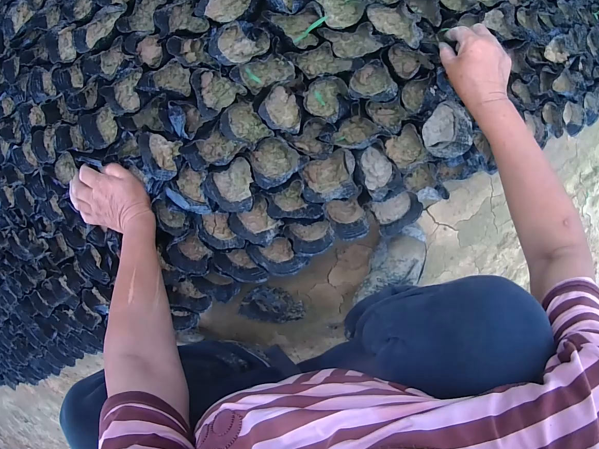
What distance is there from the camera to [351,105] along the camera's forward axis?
39.1cm

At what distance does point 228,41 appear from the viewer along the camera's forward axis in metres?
0.369

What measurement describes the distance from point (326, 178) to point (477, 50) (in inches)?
10.81

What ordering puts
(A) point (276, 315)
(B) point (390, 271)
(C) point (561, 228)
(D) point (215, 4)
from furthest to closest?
1. (A) point (276, 315)
2. (B) point (390, 271)
3. (D) point (215, 4)
4. (C) point (561, 228)

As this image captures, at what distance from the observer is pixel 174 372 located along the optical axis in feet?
0.949

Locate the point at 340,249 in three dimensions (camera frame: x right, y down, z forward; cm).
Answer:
(7.2, 4.3, 55.4)

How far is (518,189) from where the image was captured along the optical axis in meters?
0.305

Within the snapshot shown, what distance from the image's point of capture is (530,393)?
0.413 feet

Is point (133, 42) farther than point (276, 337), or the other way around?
point (276, 337)

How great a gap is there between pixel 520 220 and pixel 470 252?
293 millimetres

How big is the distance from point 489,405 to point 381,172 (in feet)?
1.191

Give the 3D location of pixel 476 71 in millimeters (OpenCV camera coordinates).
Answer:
(204, -185, 302)

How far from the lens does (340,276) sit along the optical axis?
0.584 m

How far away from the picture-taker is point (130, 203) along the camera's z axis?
0.412m

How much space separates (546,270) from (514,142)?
6.12 inches

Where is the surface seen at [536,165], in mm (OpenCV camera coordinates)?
(268, -65, 283)

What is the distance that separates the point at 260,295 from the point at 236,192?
20.4 cm

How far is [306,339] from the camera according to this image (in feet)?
2.105

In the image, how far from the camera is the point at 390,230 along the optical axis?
47.7cm

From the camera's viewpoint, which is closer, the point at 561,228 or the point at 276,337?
the point at 561,228

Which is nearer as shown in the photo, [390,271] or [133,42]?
[133,42]

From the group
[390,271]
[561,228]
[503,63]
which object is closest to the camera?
[561,228]

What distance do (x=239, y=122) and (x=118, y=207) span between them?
217 millimetres
